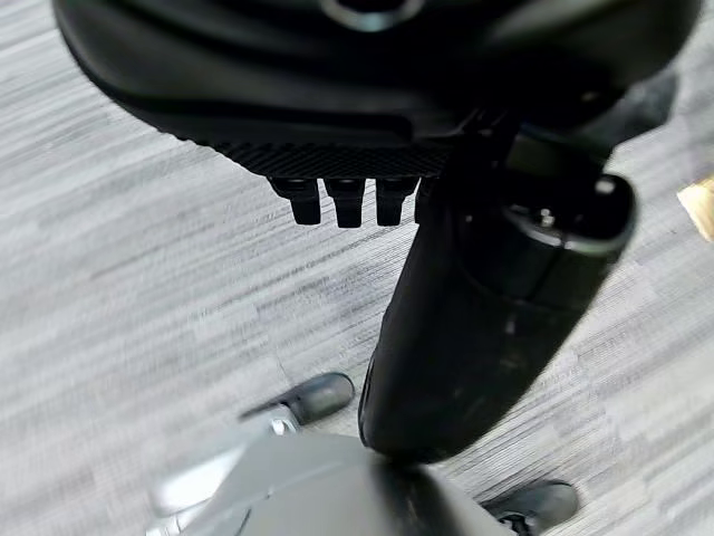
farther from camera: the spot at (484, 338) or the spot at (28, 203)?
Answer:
spot at (28, 203)
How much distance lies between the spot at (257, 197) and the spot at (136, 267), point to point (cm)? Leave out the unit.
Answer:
23.4
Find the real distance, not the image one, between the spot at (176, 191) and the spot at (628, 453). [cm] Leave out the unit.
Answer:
92.1
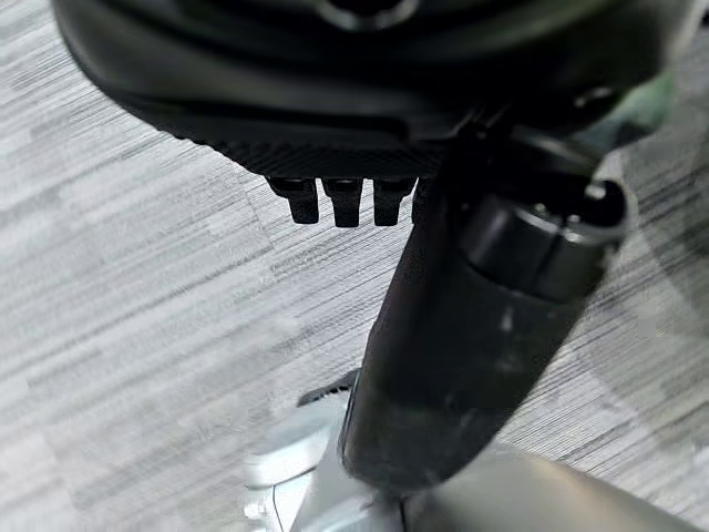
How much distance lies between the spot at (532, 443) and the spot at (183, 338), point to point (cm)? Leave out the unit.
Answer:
60.8
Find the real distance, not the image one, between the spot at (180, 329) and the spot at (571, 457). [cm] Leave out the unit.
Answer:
68.4
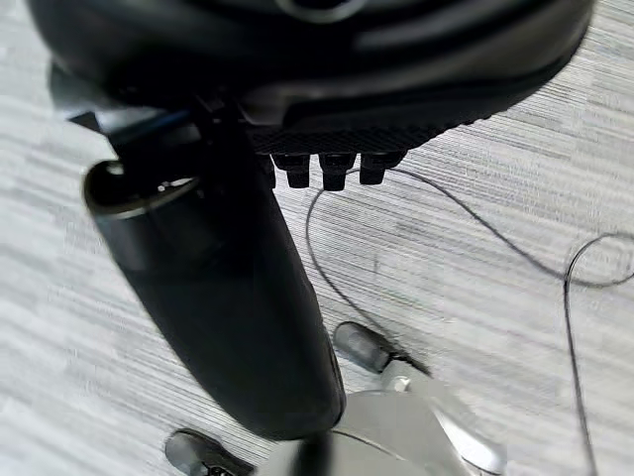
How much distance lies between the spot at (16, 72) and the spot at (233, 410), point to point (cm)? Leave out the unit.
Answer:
117.4
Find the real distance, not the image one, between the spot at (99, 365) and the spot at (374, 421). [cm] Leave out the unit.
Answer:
71.5
